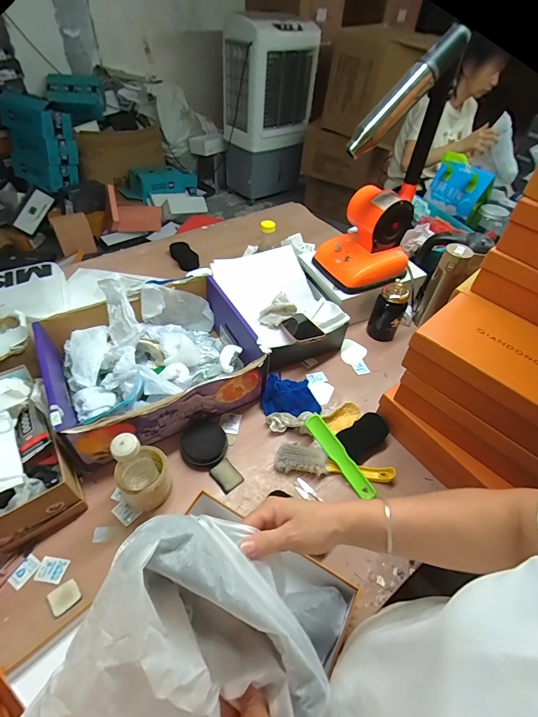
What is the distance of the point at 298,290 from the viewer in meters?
0.962

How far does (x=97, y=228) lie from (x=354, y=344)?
2099 mm

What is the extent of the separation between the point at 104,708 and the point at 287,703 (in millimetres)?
148

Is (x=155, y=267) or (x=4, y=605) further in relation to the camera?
(x=155, y=267)

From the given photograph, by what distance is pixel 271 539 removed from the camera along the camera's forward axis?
369 millimetres

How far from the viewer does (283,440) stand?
777mm

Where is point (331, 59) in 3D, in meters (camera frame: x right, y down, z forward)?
(0.352, -1.677, 2.042)

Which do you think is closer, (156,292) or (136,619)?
(136,619)

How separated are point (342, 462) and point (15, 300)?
909 mm

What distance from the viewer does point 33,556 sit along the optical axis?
1.990 feet

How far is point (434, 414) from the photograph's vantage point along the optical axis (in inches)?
27.15

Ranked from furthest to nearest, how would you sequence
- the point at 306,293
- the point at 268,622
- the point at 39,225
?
the point at 39,225
the point at 306,293
the point at 268,622

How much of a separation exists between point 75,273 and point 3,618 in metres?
0.865

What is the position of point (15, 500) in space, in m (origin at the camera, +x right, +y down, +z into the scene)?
(-0.424, 0.238, 0.610)

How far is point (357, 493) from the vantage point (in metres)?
0.709

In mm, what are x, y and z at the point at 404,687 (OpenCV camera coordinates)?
(106, 258, 285)

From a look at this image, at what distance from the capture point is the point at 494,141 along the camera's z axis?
5.121 ft

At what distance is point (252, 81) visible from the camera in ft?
7.123

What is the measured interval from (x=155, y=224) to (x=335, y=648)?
2.451m

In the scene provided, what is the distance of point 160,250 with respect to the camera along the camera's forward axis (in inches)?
46.24

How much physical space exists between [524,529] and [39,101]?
9.282ft

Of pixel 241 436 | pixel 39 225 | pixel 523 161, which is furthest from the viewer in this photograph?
pixel 39 225
